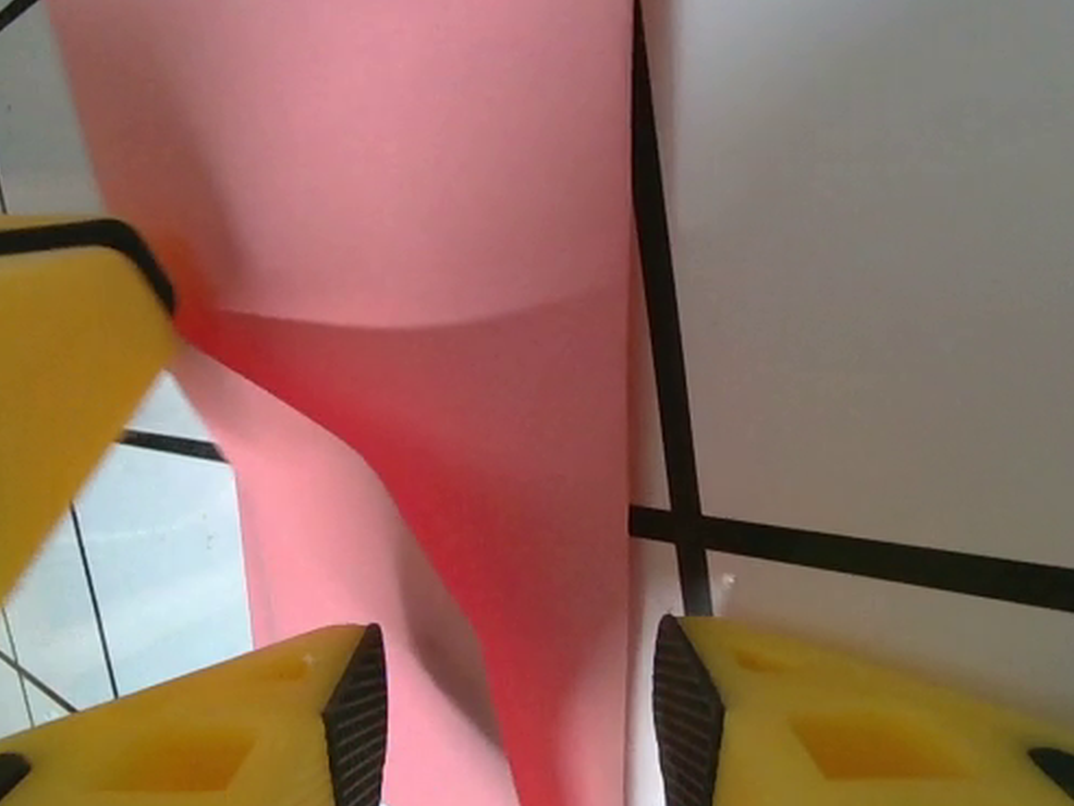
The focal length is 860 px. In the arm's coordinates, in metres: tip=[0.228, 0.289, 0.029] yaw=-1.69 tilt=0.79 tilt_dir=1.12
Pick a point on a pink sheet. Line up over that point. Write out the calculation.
Pink sheet: pixel (345, 31)
Spot straight below the gripper: (615, 605)
Gap right in the image ≈ -0.043 m
Gap up in the image ≈ 0.070 m
Image right, in the arm's axes = (cos(yaw), sin(yaw)) = (cos(-1.69), sin(-1.69)) = (-0.119, -0.993)
Image up, in the arm's axes = (-sin(yaw), cos(yaw)) = (0.993, -0.119)
Move = gap right × image right + gap up × image up = -0.043 × (-0.119, -0.993) + 0.070 × (0.993, -0.119) = (0.075, 0.034) m
Target = tip + move = (0.228, 0.289) + (0.075, 0.034) = (0.303, 0.323) m
Distance to move = √(0.075² + 0.034²) = 0.082 m
Lined up before the move (within 0.02 m)? 0.082 ≥ 0.02, so no
